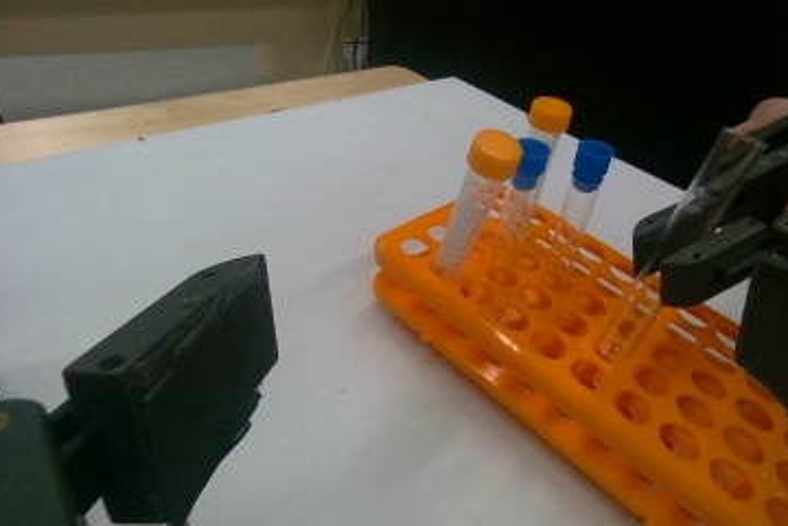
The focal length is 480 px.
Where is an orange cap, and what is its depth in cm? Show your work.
Location: (495, 152)
Endpoints: (469, 154), (519, 154)
Span in pixels = 519 - 469 = 50 px
Real span ≈ 2.0 cm
Depth = focal length · real span / span in pixels = 480 · 2.0 / 50 = 19.2 cm
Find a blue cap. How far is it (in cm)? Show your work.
Location: (596, 154)
Endpoints: (578, 189), (599, 141)
Span in pixels = √((599 - 578)² + (189 - 141)²) = 52 px
Real span ≈ 2.3 cm
Depth = focal length · real span / span in pixels = 480 · 2.3 / 52 = 21.2 cm
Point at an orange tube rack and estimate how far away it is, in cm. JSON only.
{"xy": [666, 424], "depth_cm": 20.3}
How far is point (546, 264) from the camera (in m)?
0.28
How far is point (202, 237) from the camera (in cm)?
30.2
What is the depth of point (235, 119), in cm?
46.9
